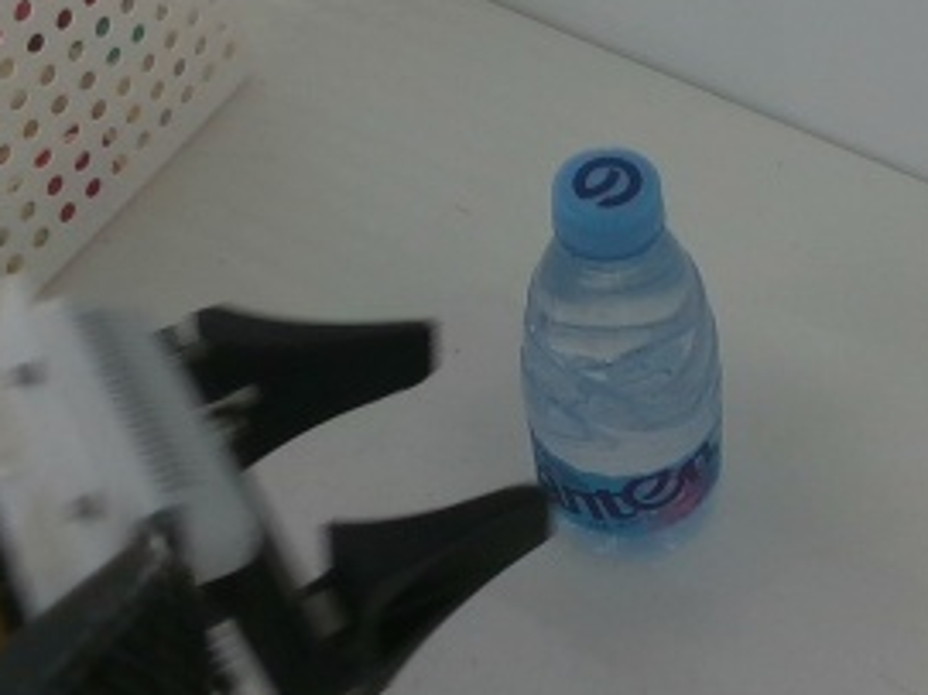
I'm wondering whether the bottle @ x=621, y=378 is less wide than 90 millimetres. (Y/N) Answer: Y
